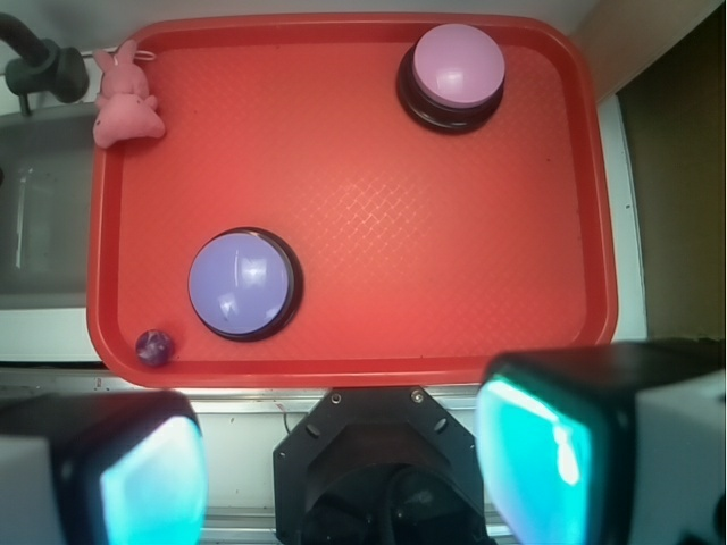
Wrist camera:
The 3D distance between pixel (475, 232) and pixel (420, 294) comes to 6.6 centimeters.
Relative to the camera, pixel (364, 92) sits at a depth of 30.4 centimeters.
Pixel (364, 92) and pixel (195, 321) are 22.8 centimeters apart.
